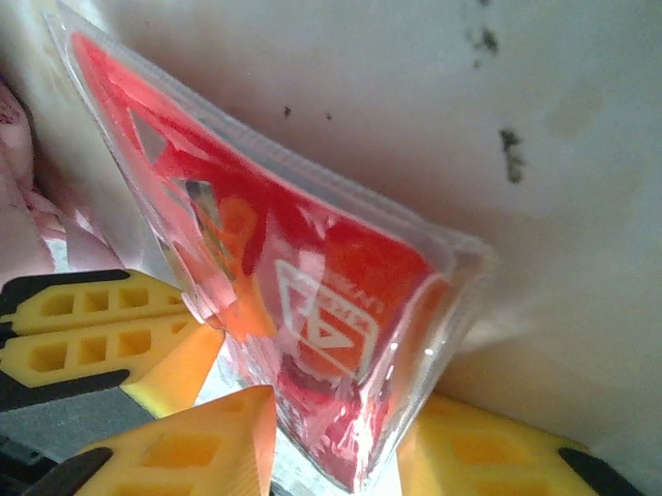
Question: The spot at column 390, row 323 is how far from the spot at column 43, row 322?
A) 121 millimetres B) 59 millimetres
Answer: A

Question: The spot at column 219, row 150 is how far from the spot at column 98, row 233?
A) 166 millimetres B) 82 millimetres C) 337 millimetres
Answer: A

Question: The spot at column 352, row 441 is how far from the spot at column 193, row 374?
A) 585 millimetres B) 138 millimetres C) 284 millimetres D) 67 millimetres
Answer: D

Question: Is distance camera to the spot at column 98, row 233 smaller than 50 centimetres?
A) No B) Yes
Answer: B

